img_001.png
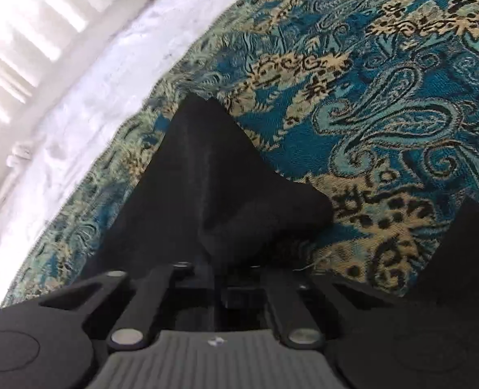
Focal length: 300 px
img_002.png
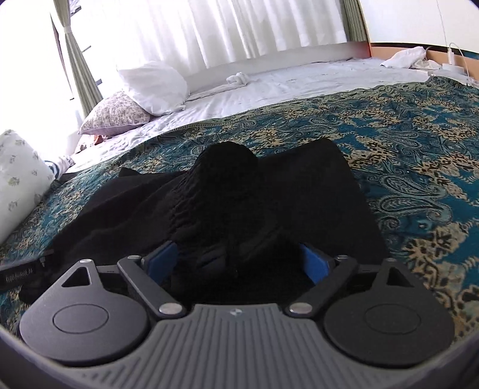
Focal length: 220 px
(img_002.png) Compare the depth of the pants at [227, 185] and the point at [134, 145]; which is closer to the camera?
pants at [227, 185]
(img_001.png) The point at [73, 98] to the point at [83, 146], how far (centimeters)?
57.8
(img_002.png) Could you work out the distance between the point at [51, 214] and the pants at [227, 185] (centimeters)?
51.1
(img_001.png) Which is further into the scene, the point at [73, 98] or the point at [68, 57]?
point at [68, 57]
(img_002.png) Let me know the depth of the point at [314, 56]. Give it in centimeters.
142.7
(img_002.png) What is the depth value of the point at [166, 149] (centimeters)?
47.6
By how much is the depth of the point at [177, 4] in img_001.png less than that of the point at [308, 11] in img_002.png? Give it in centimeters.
52.4
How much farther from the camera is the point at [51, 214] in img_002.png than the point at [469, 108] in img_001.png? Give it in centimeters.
28.9
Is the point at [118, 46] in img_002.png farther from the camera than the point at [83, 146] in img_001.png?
Yes.
